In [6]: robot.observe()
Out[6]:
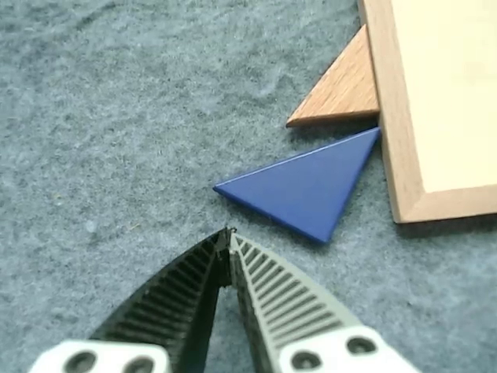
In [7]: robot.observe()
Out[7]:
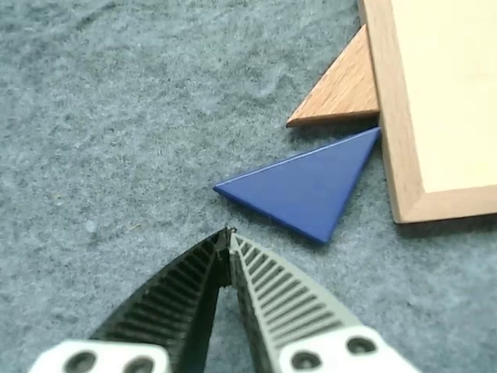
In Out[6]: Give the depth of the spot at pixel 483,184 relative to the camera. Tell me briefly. I'd estimate 12.5 cm.
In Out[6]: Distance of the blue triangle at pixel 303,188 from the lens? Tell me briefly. I'd estimate 13.0 cm.
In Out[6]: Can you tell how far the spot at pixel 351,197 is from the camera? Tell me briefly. Close to 13.6 cm.
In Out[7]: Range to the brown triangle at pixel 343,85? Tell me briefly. 13.2 cm or so.
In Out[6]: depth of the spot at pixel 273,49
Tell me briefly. About 14.5 cm from the camera.
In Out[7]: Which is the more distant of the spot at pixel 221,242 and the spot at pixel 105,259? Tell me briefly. I think the spot at pixel 105,259.
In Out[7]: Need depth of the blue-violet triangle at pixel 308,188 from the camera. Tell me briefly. The camera is 13.0 cm from the blue-violet triangle at pixel 308,188.
